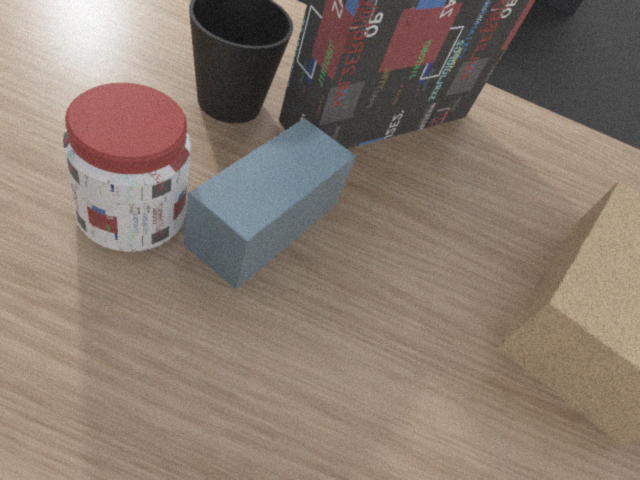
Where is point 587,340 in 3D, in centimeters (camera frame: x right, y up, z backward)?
(18.0, -6.8, -35.8)

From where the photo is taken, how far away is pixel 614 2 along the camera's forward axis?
103.22 inches

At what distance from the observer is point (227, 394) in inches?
13.42

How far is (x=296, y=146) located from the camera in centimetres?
40.6

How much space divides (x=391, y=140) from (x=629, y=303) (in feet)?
0.85

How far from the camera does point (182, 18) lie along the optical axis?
570 millimetres

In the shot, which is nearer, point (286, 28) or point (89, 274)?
point (89, 274)

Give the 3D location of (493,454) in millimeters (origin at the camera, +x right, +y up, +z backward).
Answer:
(118, -146, -362)

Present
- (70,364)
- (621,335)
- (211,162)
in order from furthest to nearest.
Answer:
(211,162) → (621,335) → (70,364)

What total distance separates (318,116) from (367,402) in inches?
9.27

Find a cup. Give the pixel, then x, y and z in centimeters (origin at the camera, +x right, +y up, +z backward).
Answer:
(234, 66), at (-6.9, 14.1, -43.2)

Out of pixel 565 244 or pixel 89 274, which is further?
pixel 565 244

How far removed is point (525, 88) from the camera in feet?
6.28

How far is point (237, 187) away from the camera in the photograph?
1.202 ft

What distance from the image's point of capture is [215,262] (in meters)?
0.38

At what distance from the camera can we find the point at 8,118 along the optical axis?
430 mm

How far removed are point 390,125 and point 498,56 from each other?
0.422 feet

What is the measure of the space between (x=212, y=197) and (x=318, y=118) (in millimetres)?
141
